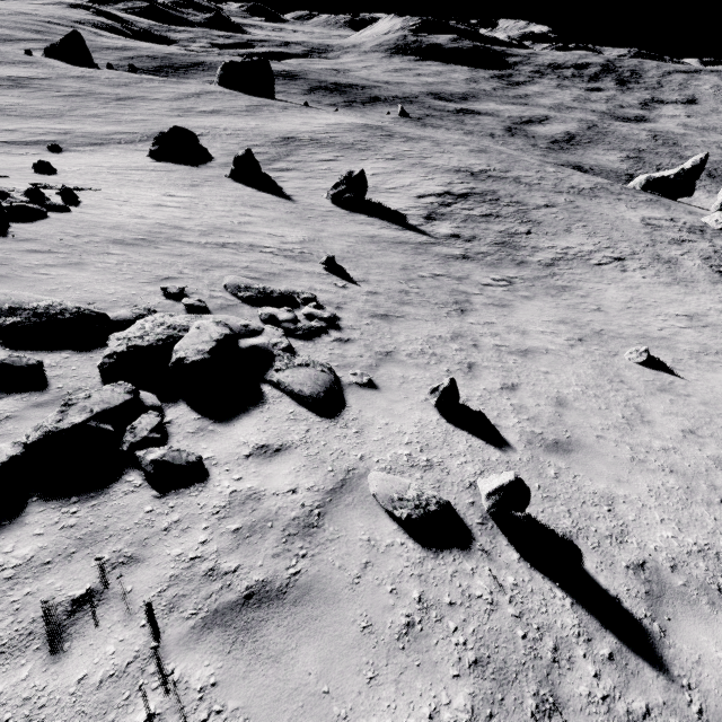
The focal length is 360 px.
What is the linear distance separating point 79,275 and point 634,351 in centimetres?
1600

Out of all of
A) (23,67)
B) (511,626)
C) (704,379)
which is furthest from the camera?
(23,67)

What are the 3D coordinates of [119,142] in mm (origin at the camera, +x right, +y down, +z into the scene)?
(-24592, -22184, 36688)

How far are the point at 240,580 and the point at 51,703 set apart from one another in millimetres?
1424

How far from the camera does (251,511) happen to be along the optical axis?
414 centimetres

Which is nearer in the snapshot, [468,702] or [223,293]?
[468,702]

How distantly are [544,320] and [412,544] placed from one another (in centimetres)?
1177

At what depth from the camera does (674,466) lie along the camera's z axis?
7.02 metres

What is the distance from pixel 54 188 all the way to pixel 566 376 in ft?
74.9

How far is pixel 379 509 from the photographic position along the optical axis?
180 inches

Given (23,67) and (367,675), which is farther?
(23,67)

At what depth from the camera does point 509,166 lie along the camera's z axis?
41.8 metres

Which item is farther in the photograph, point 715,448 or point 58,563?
point 715,448

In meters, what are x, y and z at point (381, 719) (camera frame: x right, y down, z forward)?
(0.17, 2.85, 2.87)

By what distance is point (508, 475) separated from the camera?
4.84 meters

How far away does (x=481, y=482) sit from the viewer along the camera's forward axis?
204 inches

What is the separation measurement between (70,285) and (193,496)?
6.83 metres

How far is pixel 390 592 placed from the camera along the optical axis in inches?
147

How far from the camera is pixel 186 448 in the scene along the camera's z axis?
4754 millimetres

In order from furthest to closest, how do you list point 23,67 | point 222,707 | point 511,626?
point 23,67
point 511,626
point 222,707

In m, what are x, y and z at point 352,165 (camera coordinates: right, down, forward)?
(-0.81, -18.65, 34.41)

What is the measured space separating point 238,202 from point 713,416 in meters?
22.4

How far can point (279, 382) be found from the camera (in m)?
6.48
